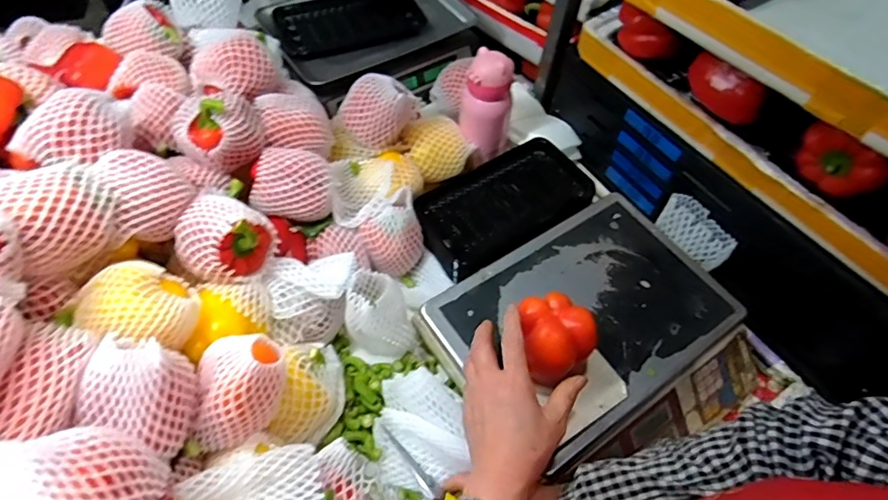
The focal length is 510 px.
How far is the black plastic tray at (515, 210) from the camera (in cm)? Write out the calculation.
Opposite edges: (426, 248), (573, 161)
Actual span ≈ 24.4 cm
Span in pixels = sqrt((573 - 426)^2 + (248 - 161)^2) = 171 px
Distance from the camera = focal length * actual span / span in pixels = 510 * 24.4 / 171 = 72.8 cm
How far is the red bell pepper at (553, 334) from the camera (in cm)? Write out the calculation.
Opposite edges: (552, 291), (552, 387)
Actual span ≈ 10.1 cm
Span in pixels = 387 - 291 = 96 px
Distance from the camera = focal length * actual span / span in pixels = 510 * 10.1 / 96 = 53.7 cm
